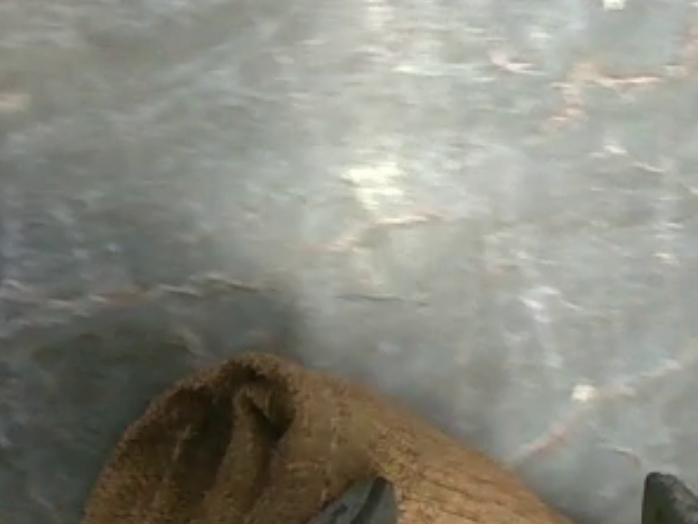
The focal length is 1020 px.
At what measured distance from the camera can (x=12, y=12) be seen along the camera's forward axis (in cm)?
12.0

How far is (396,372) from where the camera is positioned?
0.166 meters

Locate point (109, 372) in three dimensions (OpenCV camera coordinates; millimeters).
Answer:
(-30, 15, 138)

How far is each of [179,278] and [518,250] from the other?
0.062 m

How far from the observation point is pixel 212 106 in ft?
0.445

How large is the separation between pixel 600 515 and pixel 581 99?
0.093 metres

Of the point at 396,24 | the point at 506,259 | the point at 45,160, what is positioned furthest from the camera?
the point at 506,259

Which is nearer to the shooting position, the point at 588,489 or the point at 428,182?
the point at 428,182

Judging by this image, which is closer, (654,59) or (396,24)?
(396,24)

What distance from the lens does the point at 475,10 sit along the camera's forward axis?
15.5 centimetres

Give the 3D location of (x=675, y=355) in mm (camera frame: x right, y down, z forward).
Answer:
(71, 20, 212)

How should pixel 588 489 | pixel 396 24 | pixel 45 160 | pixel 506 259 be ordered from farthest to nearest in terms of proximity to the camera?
pixel 588 489 → pixel 506 259 → pixel 396 24 → pixel 45 160

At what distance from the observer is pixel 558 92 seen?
0.170 m

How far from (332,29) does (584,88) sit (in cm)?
5.1

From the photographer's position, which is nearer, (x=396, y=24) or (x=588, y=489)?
(x=396, y=24)

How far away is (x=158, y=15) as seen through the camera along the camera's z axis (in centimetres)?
12.9

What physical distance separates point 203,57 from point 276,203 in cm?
2.2

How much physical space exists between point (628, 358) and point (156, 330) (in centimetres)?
10.3

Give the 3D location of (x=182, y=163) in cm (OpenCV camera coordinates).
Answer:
(-2.0, -1.2, 13.6)

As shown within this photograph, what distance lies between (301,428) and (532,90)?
2.62 inches

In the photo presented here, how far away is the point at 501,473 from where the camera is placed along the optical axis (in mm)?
177

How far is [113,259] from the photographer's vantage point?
0.134 metres

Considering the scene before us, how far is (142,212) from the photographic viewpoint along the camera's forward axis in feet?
0.441
